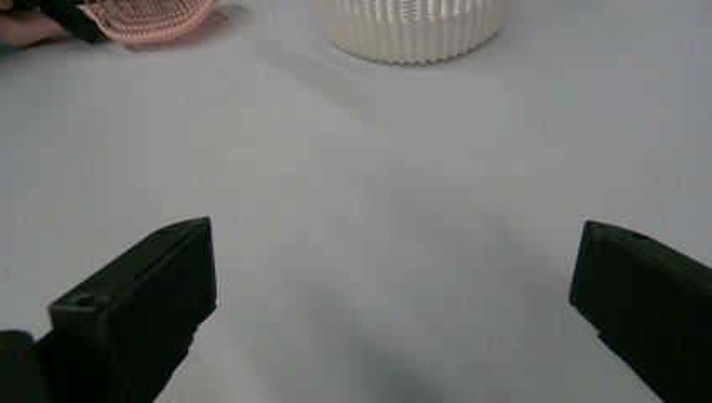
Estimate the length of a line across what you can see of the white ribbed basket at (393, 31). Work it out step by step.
Physical size ≈ 12.1 cm
Opposite edges: (323, 31), (497, 31)
Apparent size = 497 − 323 = 174 px
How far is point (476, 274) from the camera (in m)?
0.150
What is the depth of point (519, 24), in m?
0.254
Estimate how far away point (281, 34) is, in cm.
29.7
